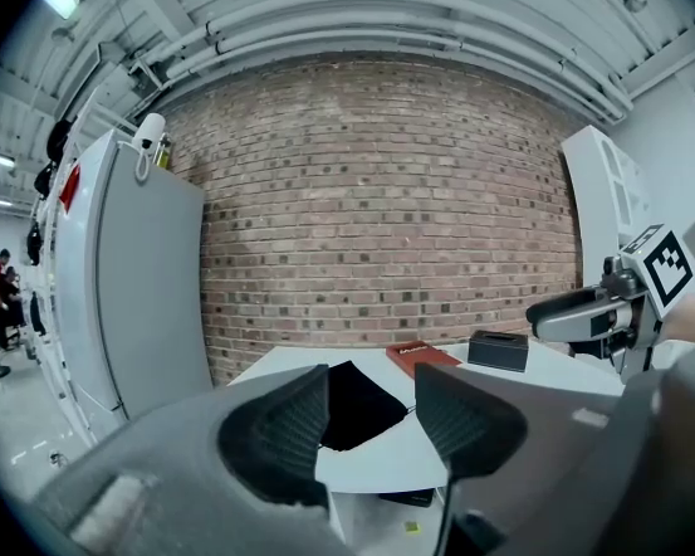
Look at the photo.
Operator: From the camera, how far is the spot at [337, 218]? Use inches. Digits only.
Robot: 31.6
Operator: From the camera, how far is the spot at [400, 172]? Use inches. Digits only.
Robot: 30.2
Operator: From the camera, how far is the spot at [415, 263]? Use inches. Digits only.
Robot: 30.7
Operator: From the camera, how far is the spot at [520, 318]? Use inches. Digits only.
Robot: 28.9
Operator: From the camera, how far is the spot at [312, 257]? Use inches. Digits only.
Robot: 32.2
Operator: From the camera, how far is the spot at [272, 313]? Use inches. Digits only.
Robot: 33.3
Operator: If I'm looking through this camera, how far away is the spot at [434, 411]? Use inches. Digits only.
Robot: 2.9
